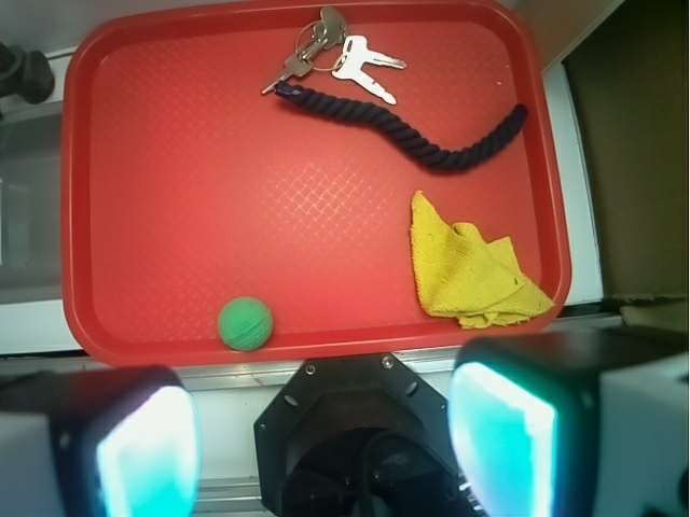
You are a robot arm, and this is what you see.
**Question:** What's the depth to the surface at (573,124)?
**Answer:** 0.315 m

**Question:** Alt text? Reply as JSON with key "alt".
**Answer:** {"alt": "A red tray holding a bunch of keys, a dark rope, a yellow cloth and a green ball, seen from above a gripper"}

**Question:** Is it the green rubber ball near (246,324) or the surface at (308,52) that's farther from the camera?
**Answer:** the surface at (308,52)

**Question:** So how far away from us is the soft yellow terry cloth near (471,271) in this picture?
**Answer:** 0.269 m

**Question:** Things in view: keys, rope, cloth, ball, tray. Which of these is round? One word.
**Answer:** Ball

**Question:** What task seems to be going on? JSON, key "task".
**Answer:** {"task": "picking up or sorting objects on a tray"}

